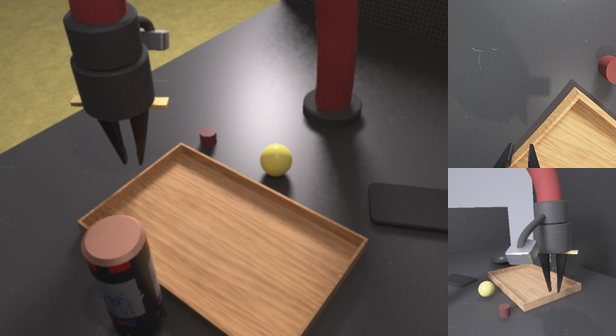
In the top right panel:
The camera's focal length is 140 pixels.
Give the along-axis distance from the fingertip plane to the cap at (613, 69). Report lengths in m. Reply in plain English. Depth-wise, along the approach, the cap at (613, 69) lies in front of the fingers by 0.009 metres.
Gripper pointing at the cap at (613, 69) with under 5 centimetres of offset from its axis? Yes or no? No.
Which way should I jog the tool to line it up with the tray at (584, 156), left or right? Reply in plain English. The tray at (584, 156) is positioned to the gripper's right.
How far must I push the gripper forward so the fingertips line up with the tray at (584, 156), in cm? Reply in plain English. Measured along the approach axis, the fingertips are short of the tray at (584, 156) by 2.5 centimetres.
